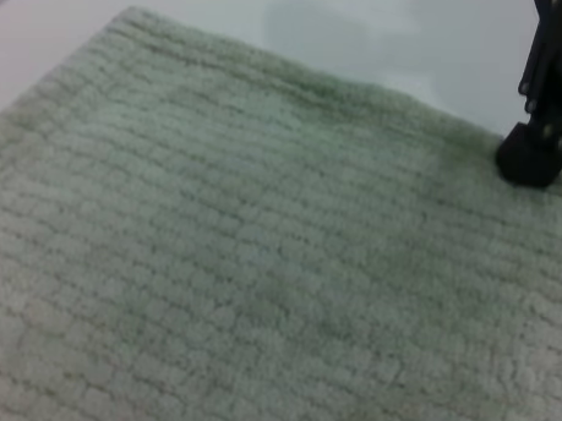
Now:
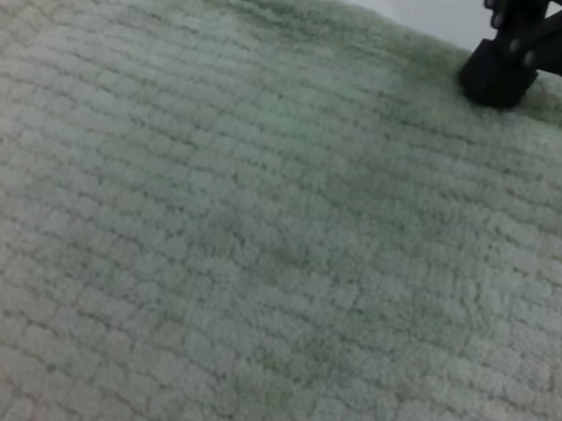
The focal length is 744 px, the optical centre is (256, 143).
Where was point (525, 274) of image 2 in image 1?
[560, 353]
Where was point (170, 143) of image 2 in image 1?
[219, 216]
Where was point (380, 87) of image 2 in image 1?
[417, 167]
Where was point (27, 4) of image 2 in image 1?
[87, 83]
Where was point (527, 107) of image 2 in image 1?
[560, 184]
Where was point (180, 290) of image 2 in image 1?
[229, 358]
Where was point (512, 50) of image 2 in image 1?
[546, 135]
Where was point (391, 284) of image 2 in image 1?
[430, 359]
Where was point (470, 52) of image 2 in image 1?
[505, 135]
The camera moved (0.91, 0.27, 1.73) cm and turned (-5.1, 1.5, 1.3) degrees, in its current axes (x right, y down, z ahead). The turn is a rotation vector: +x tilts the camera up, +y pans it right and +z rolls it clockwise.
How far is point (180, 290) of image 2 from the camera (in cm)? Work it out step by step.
Same point in image 1: (229, 358)
Lens distortion: small
Without the rotation = (229, 358) rotated by (5.1, -1.5, -1.3) degrees = (214, 289)
Disparity in x = 214 − 180 = 34 px
Pixels from centre = 214 − 256 = -42 px
Depth = (focal length × move right − pixels from centre × move ahead) ÷ disparity = (744 × 0.91 − (-42) × 1.73) ÷ 34 = (677.04 − (-72.66)) ÷ 34 = 749.7 ÷ 34 = 22.1 cm
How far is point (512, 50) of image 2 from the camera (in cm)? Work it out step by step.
Same point in image 1: (546, 135)
Lens distortion: small
Without the rotation = (546, 135) rotated by (5.1, -1.5, -1.3) degrees = (524, 63)
Disparity in y = 63 − 50 = 13 px
Pixels from centre = 63 − 143 = -80 px
Depth = (focal length × move down − pixels from centre × move ahead) ÷ disparity = (744 × 0.27 − (-80) × 1.73) ÷ 13 = (200.88 − (-138.4)) ÷ 13 = 339.28 ÷ 13 = 26.1 cm
